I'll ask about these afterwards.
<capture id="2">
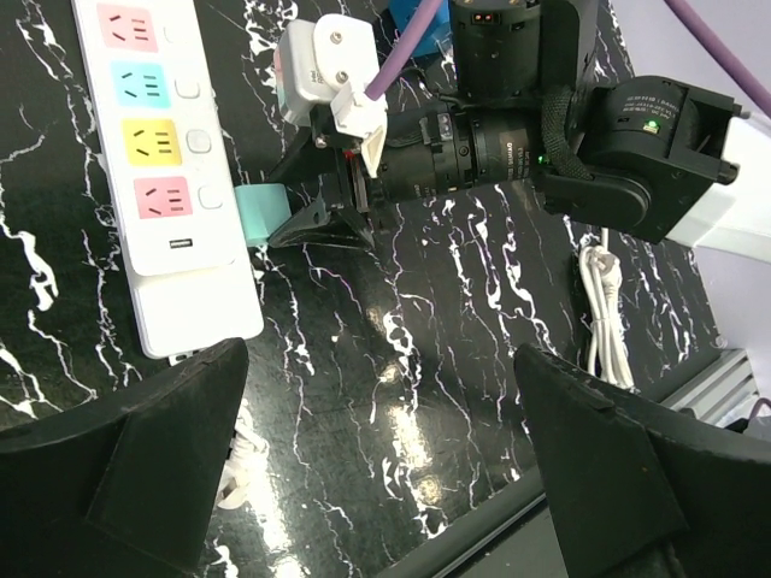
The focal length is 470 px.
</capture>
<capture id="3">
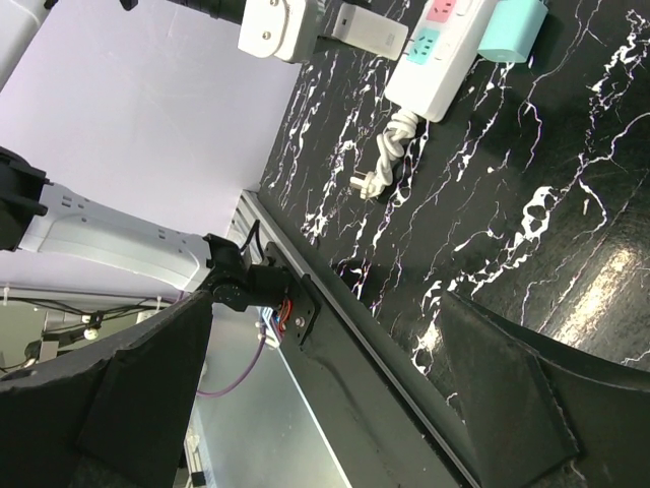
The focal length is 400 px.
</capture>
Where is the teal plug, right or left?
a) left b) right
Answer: b
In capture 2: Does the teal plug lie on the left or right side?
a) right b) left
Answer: b
